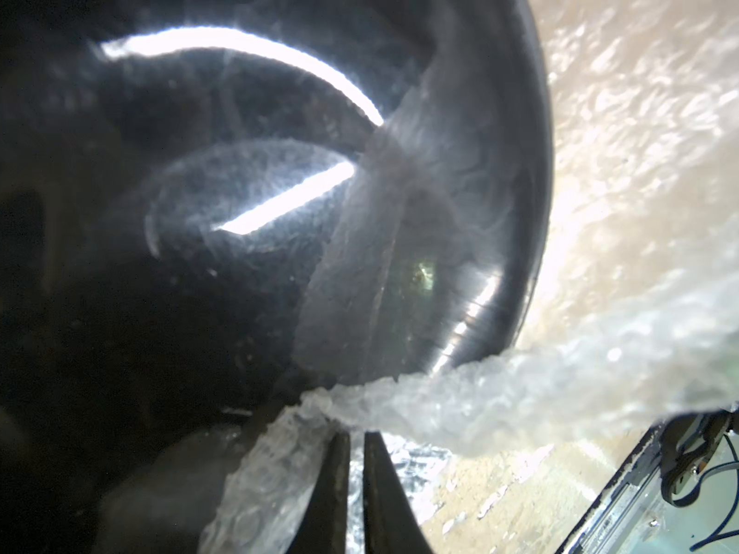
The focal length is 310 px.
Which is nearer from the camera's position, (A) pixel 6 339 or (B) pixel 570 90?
(A) pixel 6 339

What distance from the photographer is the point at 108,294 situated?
6.6 centimetres

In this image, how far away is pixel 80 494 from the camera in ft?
0.233

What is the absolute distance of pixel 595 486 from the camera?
0.214 metres

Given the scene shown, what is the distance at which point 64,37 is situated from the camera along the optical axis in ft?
0.169

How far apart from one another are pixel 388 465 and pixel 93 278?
0.079 metres

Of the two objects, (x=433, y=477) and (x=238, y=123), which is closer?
(x=238, y=123)

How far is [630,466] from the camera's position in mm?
239

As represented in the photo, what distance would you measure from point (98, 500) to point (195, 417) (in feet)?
0.089

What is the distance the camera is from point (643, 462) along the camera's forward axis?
248 millimetres

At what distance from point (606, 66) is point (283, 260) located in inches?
5.05

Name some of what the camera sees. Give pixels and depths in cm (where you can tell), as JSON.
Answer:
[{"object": "bubble wrap", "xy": [512, 383]}, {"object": "black plate", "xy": [201, 239], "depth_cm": 7.2}]

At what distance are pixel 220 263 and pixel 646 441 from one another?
321mm

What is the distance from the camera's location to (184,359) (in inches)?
3.02

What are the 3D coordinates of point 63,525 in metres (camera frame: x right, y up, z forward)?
(-0.072, -0.055, 0.070)

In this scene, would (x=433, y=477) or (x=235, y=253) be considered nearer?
(x=235, y=253)

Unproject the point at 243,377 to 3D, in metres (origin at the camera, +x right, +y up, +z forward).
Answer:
(-0.035, -0.026, 0.085)

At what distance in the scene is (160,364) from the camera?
0.074 metres
